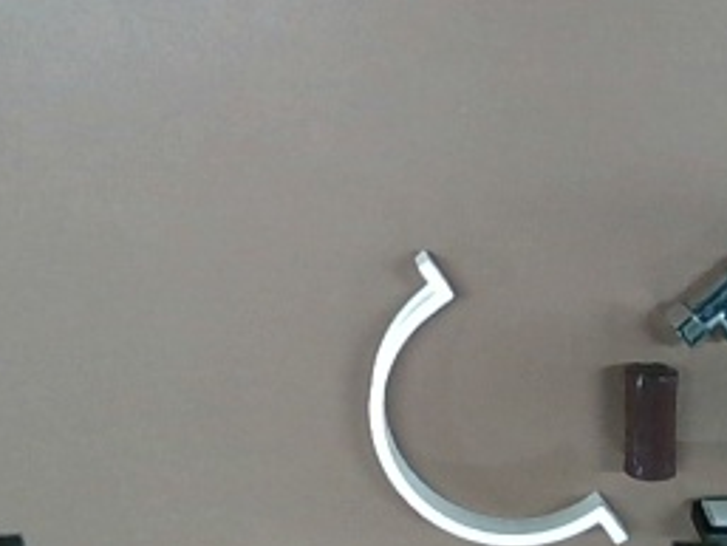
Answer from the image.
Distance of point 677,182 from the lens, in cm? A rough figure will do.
61 centimetres.
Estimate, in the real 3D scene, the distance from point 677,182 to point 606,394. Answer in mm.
Estimated: 129 millimetres.
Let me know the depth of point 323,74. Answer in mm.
Close to 607 millimetres.
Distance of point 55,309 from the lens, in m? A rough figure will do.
That's 0.64 metres.
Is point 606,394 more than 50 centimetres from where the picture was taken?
Yes
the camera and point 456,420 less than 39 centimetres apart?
No
